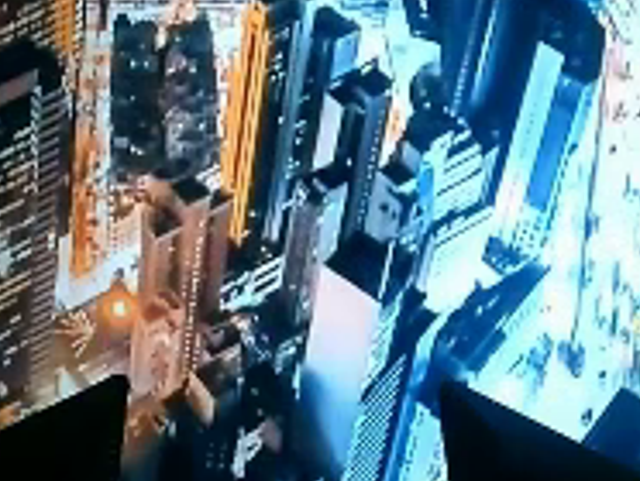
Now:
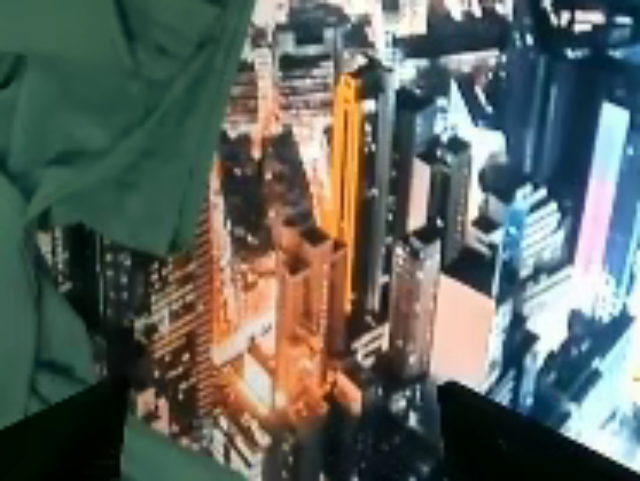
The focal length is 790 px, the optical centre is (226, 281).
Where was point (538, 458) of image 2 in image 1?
on the gripper
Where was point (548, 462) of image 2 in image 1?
on the gripper
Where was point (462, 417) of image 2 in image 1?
on the gripper
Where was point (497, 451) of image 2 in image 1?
on the gripper
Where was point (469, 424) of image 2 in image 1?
on the gripper
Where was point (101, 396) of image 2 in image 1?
on the gripper
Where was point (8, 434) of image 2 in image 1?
on the gripper
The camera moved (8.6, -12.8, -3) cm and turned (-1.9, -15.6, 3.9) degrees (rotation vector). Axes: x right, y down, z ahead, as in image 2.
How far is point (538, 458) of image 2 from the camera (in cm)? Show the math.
Same point in image 1: it moves with the camera, so can't triangulate
Estimated depth: about 12.4 cm
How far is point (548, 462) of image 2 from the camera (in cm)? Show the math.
Same point in image 1: it moves with the camera, so can't triangulate
Estimated depth: about 12.2 cm
